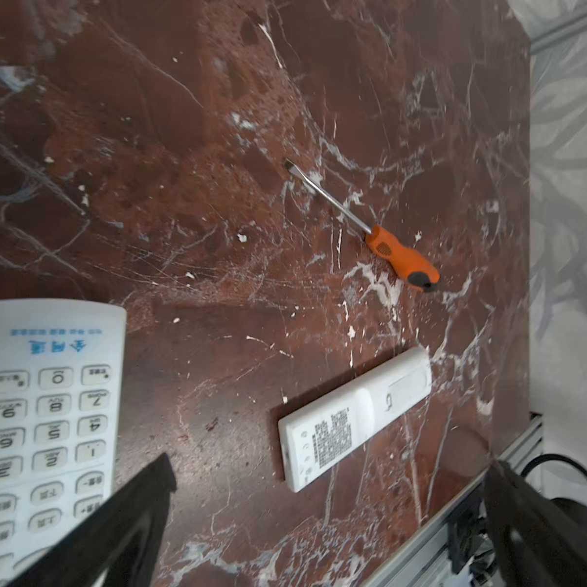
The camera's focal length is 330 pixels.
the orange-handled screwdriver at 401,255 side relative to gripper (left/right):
Right.
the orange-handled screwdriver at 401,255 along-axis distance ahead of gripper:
22.8 centimetres.
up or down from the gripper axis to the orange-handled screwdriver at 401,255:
Down.
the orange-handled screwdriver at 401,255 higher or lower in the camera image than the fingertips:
Higher.
